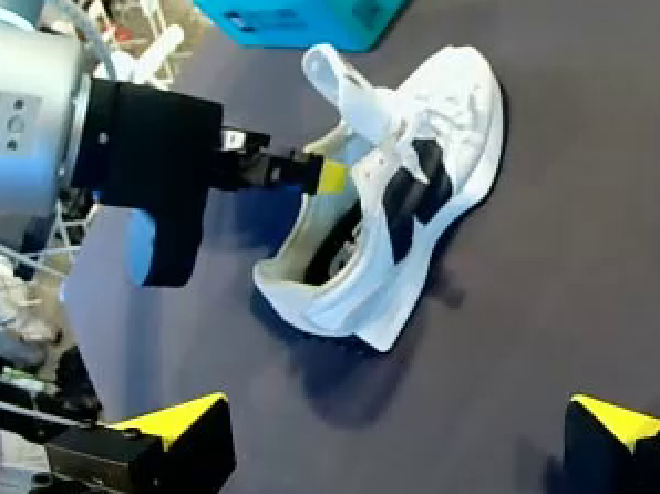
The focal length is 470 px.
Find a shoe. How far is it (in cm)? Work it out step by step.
Location: (421, 142)
Edges: (347, 336), (410, 75)
Apparent size = sqrt((410 - 347)^2 + (336 - 75)^2) = 268 px
True size: about 22.4 cm
Depth = focal length * true size / apparent size = 470 * 22.4 / 268 = 39.3 cm
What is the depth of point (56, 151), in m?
0.167
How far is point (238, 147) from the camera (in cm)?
24.0
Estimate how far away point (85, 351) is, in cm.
68.7
